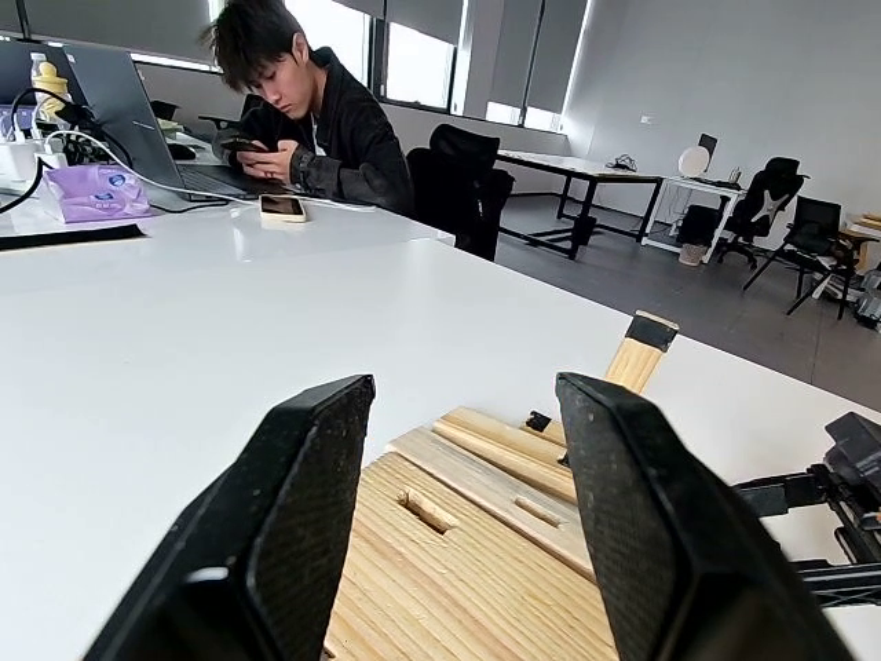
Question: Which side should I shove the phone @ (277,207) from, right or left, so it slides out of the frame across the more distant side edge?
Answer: Left

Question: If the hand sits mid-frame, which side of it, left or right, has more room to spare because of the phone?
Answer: Right

